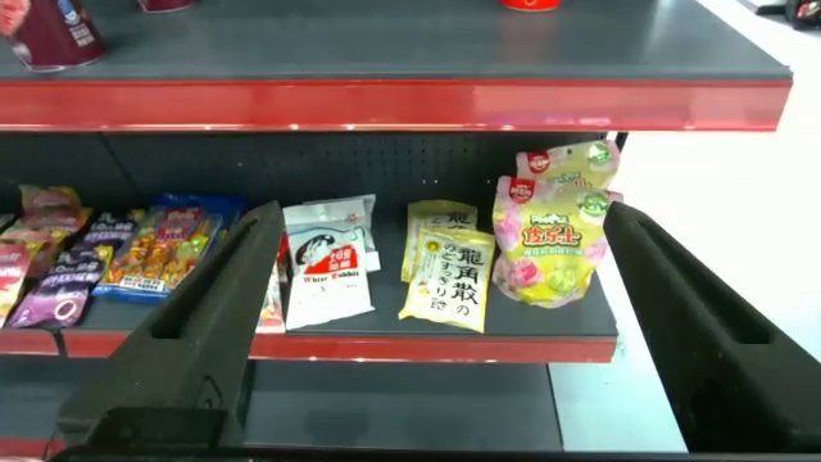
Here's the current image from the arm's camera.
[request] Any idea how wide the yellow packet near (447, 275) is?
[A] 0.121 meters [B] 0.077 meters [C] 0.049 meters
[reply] A
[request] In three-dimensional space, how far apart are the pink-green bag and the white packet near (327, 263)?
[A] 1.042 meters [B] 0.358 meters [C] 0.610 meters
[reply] B
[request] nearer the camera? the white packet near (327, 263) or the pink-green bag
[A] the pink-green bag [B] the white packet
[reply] A
